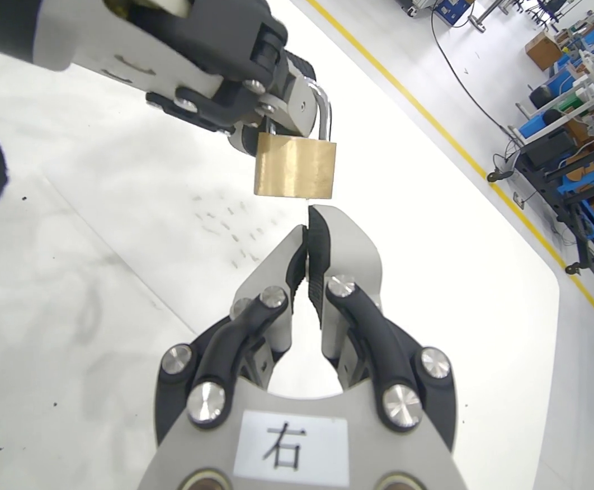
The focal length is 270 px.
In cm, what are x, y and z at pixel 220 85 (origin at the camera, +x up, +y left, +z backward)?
(5.9, 2.7, -9.4)

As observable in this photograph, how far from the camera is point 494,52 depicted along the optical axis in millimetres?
2916

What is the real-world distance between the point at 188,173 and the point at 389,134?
0.964 feet

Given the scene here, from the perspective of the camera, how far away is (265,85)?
8.8 cm

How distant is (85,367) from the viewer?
0.601 feet

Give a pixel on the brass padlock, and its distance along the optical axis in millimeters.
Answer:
(295, 166), 138 millimeters

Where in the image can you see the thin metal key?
(307, 268)

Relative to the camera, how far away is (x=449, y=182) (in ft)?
1.346

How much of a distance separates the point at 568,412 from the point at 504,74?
336.9 centimetres

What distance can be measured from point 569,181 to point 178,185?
2.841m

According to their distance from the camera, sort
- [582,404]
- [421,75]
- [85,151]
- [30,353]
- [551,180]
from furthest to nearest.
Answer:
[421,75]
[551,180]
[582,404]
[85,151]
[30,353]

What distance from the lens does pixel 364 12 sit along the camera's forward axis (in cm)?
202.8

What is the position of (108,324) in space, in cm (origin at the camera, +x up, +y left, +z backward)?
(-5.9, 13.7, -19.5)

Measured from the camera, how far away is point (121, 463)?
17.7 centimetres

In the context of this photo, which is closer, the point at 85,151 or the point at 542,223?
the point at 85,151

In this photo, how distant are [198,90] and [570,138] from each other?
2408 mm

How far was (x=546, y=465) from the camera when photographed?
128.1cm

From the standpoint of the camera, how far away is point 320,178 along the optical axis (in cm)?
14.3

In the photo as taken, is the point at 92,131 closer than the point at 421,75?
Yes
